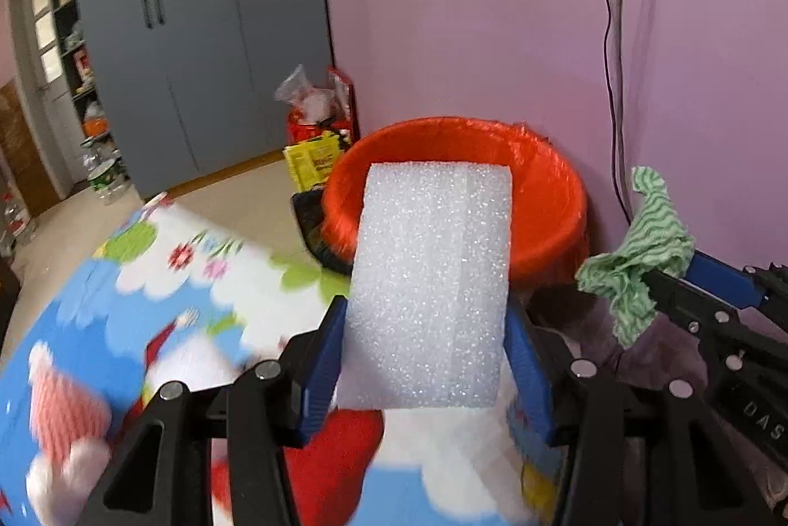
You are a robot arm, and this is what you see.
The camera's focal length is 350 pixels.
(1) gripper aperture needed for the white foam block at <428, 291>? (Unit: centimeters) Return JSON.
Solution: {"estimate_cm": 5.0}
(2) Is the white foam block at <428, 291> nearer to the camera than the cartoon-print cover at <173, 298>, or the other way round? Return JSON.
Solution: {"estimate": "white foam block"}
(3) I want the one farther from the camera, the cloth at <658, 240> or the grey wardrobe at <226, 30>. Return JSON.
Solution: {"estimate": "grey wardrobe"}
